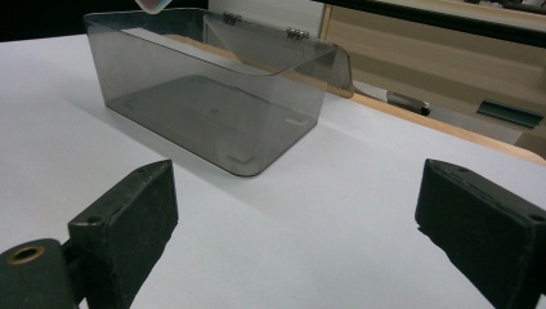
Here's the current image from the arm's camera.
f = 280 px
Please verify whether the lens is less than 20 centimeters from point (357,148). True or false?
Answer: false
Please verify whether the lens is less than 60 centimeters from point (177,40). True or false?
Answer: true
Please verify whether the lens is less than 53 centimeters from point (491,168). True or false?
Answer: true
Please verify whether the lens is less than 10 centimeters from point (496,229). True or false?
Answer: true
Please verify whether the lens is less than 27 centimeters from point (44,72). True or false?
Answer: false
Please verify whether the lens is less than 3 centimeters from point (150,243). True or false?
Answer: false
